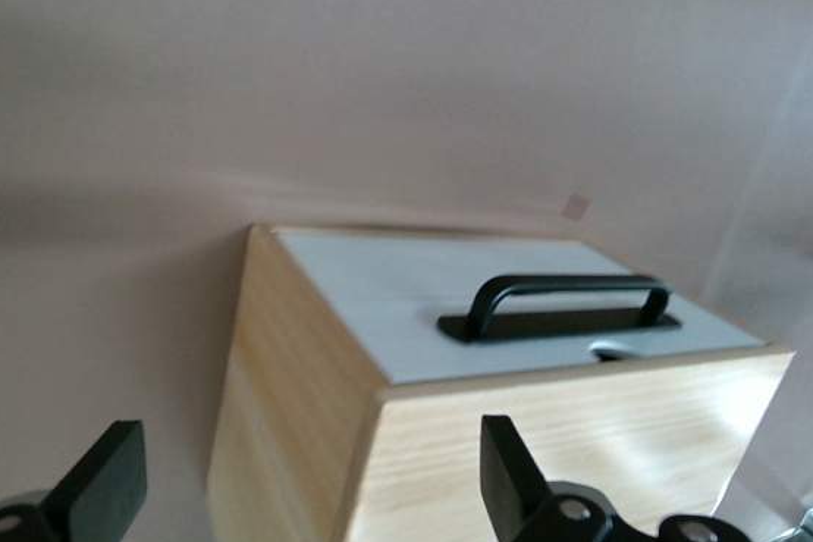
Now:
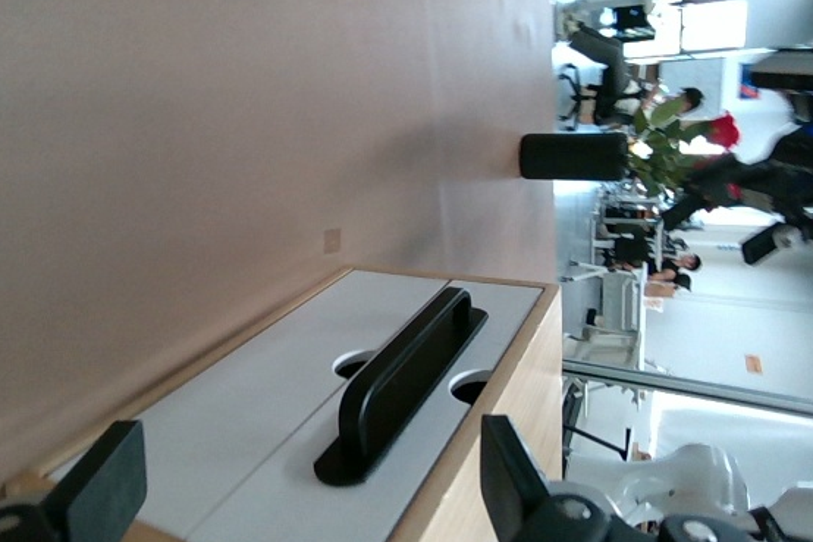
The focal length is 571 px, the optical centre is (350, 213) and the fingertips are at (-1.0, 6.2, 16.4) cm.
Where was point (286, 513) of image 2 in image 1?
[401, 327]
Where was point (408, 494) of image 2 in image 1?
[494, 369]
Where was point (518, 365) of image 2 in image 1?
[676, 369]
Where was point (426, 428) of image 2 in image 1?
[547, 350]
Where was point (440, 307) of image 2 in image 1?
[625, 286]
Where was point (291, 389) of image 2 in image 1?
[461, 279]
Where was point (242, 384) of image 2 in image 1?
[429, 258]
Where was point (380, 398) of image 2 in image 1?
[525, 316]
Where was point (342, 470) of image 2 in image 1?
[458, 331]
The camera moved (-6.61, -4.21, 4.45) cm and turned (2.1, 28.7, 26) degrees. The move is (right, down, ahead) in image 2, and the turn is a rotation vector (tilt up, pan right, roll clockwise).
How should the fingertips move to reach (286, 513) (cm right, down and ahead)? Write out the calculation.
In image 1: (401, 327)
Lens distortion: small
Corrected for the turn = (401, 327) rotated by (-2.1, -28.7, -26) degrees = (167, 388)
Disparity in y = 388 − 513 = -125 px
Pixels from centre = 388 − 213 = 175 px
Depth = (focal length × move down − pixels from centre × move ahead) ÷ disparity = (571 × (-4.21) − 175 × 4.45) ÷ (-125) = (-2403.91 − 778.75) ÷ (-125) = -3182.66 ÷ (-125) = 25.5 cm
Right of the camera ≈ -2.9 cm
Down from the camera ≈ 13.6 cm
Offset = (right, down, depth) − fingertips = (-2.9, 13.6, 25.5) − (-1.0, 6.2, 16.4) = (-1.9, 7.4, 9.1) cm
Between the fingers? no
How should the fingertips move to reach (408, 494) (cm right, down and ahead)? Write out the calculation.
In image 1: (494, 369)
Lens distortion: small
Corrected for the turn = (494, 369) rotated by (-2.1, -28.7, -26) degrees = (271, 373)
Disparity in x = 271 − 408 = -137 px
Pixels from centre = 271 − 350 = -79 px
Depth = (focal length × move right − pixels from centre × move ahead) ÷ disparity = (571 × (-6.61) − (-79) × 4.45) ÷ (-137) = (-3774.31 − (-351.55)) ÷ (-137) = -3422.76 ÷ (-137) = 25.0 cm
Right of the camera = (x − centre x) × depth ÷ focal length = (408 − 350) × 25.0 ÷ 571 = 2.5 cm
Down from the camera = (y − centre y) × depth ÷ focal length = (494 − 213) × 25.0 ÷ 571 = 12.3 cm
Offset = (right, down, depth) − fingertips = (2.5, 12.3, 25.0) − (-1.0, 6.2, 16.4) = (3.5, 6.1, 8.6) cm
Between the fingers? no
